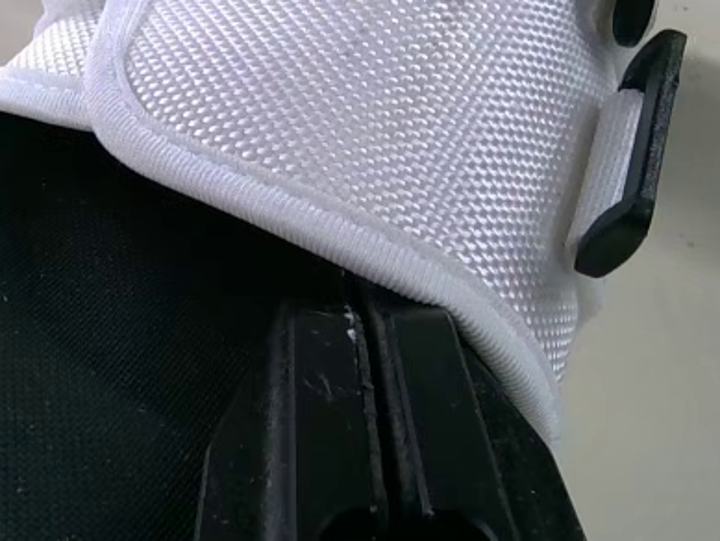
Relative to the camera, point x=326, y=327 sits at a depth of 0.080 m.
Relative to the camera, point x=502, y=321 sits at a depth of 0.089 m.
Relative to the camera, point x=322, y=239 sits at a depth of 0.085 m.
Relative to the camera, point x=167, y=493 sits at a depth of 0.085 m.
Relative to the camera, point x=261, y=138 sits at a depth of 0.091 m.
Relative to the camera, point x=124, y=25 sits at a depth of 0.104 m.
